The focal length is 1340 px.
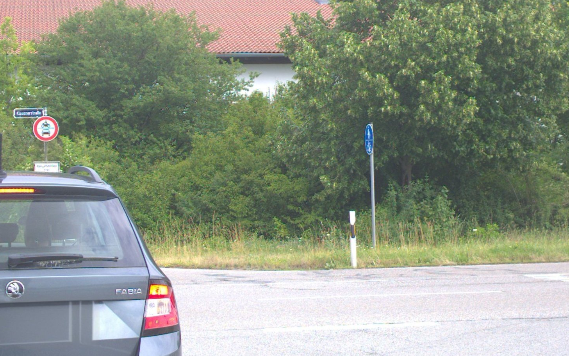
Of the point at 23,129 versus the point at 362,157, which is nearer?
the point at 362,157

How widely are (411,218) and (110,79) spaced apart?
1071 cm

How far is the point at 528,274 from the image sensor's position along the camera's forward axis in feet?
69.1

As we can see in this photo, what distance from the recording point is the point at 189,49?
124 feet

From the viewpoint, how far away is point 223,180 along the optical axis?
35.5 metres

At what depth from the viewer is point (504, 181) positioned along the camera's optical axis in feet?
122

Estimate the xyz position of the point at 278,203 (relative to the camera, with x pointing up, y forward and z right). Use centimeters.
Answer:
(-65, 3426, -16)

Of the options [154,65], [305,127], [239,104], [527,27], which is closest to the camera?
[527,27]

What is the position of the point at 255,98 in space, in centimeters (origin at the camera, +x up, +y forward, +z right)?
(241, 4096, -87)

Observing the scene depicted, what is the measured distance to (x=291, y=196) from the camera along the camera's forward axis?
3435 centimetres

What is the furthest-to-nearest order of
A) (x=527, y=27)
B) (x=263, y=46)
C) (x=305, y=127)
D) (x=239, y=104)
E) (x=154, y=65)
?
(x=263, y=46)
(x=239, y=104)
(x=154, y=65)
(x=305, y=127)
(x=527, y=27)

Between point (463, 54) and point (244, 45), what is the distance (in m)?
19.2

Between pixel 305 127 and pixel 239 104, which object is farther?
pixel 239 104

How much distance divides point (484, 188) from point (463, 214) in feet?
7.29

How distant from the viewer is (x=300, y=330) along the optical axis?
12.3 meters

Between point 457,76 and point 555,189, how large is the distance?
6796 mm

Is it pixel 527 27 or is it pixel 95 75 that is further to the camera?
pixel 95 75

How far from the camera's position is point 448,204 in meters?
32.2

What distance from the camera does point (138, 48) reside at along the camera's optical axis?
38148mm

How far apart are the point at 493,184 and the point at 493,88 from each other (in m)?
6.07

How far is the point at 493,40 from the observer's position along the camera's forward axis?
31.2 metres

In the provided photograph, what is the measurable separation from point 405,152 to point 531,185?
5.91 metres

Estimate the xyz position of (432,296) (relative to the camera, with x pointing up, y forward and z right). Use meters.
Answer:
(-1.44, 16.35, 1.81)
